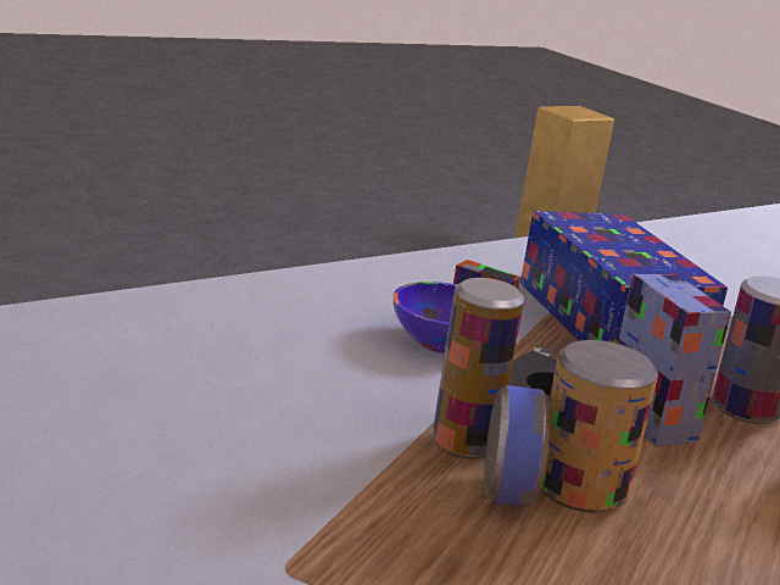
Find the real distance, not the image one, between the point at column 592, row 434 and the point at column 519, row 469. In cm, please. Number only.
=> 6
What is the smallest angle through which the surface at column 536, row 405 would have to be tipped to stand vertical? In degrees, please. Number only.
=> 74
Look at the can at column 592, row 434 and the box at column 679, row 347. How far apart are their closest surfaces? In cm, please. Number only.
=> 7
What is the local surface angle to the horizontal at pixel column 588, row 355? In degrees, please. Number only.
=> 0
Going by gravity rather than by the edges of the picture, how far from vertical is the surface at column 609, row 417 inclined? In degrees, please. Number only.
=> 0
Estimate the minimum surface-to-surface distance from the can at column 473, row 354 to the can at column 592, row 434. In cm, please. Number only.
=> 4
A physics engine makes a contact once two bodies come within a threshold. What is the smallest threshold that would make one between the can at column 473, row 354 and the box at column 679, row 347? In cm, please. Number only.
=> 14
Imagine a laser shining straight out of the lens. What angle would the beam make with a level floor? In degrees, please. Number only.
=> 22
